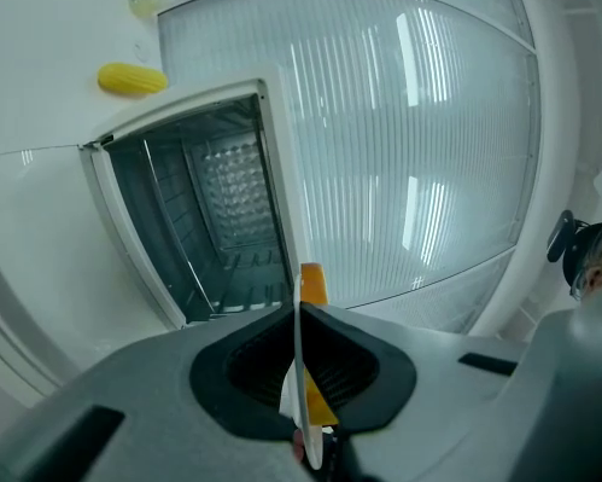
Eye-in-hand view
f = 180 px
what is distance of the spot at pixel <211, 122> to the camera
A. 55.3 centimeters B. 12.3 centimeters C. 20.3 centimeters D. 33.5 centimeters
C

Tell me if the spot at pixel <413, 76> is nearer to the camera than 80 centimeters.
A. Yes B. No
A

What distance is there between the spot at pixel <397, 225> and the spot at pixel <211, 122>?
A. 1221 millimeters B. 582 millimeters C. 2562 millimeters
B

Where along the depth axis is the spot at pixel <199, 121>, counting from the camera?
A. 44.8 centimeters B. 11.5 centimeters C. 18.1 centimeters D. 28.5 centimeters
C

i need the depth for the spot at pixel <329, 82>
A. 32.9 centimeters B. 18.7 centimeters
A

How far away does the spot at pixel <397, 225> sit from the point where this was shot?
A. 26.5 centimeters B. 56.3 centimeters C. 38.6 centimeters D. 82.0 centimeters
B

